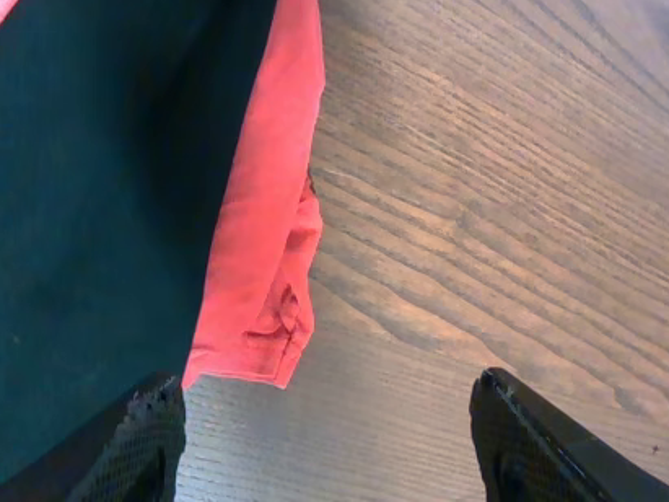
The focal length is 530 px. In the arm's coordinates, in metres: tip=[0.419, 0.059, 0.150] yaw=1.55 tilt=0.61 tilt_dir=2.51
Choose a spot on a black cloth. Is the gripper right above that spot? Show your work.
Black cloth: pixel (8, 232)
Going straight down, the gripper lands at: (204, 296)
Error right in the image: about -0.073 m
Error up in the image: about 0.027 m
Image right, in the arm's axes = (cos(yaw), sin(yaw)) = (cos(1.55), sin(1.55)) = (0.021, 1.000)
Image up, in the arm's axes = (-sin(yaw), cos(yaw)) = (-1.000, 0.021)
Move = error right * image right + error up * image up = -0.073 * (0.021, 1.000) + 0.027 * (-1.000, 0.021) = (-0.029, -0.072) m
Target = tip + move = (0.419, 0.059) + (-0.029, -0.072) = (0.390, -0.013) m
Distance to move = sqrt((-0.029)^2 + (-0.072)^2) = 0.078 m
Lined up (within 0.02 m)? 0.078 >= 0.02, so no
